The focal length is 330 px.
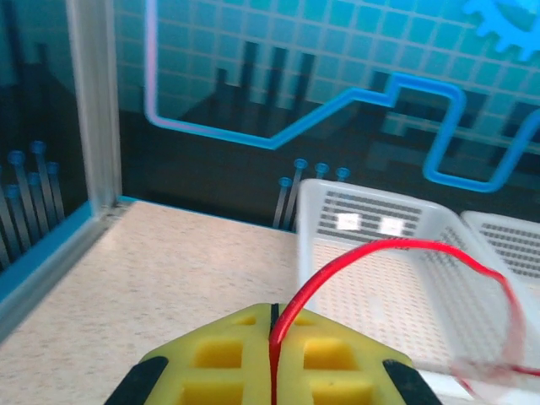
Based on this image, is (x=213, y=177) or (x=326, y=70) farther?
(x=213, y=177)

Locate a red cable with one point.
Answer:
(405,245)

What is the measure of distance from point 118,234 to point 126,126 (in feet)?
0.605

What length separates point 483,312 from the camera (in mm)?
403

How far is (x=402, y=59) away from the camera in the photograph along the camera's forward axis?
1.535 feet

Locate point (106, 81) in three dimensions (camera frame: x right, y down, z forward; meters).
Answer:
(-0.255, -0.189, 0.510)

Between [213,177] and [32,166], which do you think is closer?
[32,166]

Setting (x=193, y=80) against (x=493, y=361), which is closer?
(x=493, y=361)

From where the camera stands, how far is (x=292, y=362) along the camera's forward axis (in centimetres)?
6.2

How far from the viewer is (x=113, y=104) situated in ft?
1.747

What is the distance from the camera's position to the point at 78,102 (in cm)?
49.3

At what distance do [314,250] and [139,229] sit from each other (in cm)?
28.6

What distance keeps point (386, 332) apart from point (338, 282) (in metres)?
0.097

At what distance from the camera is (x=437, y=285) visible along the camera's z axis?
0.498 m

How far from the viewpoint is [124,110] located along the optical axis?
542mm

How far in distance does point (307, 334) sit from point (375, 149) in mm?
504

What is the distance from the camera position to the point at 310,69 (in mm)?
486

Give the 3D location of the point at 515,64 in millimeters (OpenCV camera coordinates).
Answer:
(345, -193, 457)
